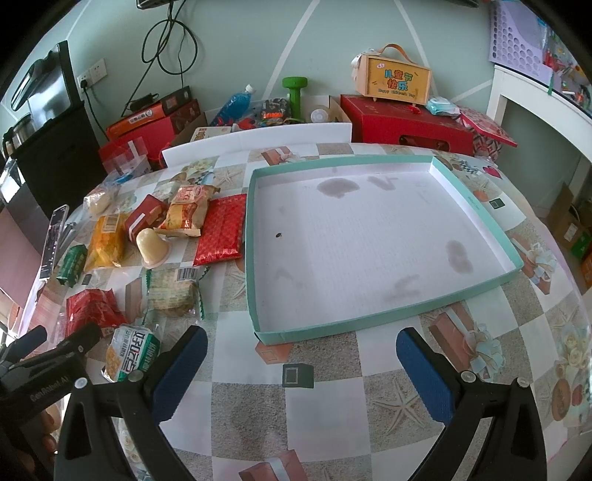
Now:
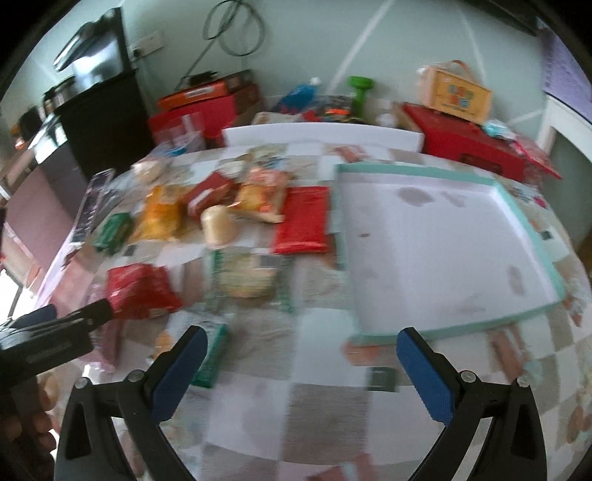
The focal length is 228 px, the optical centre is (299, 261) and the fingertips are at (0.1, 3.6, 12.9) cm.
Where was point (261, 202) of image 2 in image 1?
[183, 219]
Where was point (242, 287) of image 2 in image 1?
[166, 300]
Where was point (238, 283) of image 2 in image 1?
[163, 297]
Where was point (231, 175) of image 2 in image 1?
[165, 196]
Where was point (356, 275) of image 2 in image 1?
[267, 276]
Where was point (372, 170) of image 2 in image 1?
[292, 168]
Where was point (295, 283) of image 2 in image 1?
[213, 290]
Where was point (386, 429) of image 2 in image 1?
[305, 425]
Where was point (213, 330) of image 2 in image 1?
[142, 340]
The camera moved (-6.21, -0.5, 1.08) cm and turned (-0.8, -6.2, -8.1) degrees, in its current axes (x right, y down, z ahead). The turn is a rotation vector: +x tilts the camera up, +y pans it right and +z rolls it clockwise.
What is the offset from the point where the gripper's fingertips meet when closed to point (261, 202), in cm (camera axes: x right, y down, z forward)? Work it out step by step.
In image 1: (183, 219)
Lens distortion: too large to triangulate
Estimated depth ≈ 24.6 cm
Right of the camera ≈ -4.2 cm
Down from the camera ≈ -6.5 cm
Offset = (right, down, depth) − fingertips = (-4.2, -6.5, 24.6) − (0.1, 3.6, 12.9) = (-4.3, -10.1, 11.7) cm
Would the fingertips close on that exact spot? no
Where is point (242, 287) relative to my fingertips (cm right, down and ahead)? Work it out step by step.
In image 1: (166, 300)
Lens distortion: too large to triangulate
Estimated depth ≈ 19.3 cm
Right of the camera = (x − centre x) × depth ÷ focal length = (242 − 299) × 19.3 ÷ 228 = -4.8 cm
Down from the camera = (y − centre y) × depth ÷ focal length = (287 − 261) × 19.3 ÷ 228 = 2.2 cm
Offset = (right, down, depth) − fingertips = (-4.8, 2.2, 19.3) − (0.1, 3.6, 12.9) = (-4.9, -1.4, 6.4) cm
Would the fingertips close on that exact spot? no
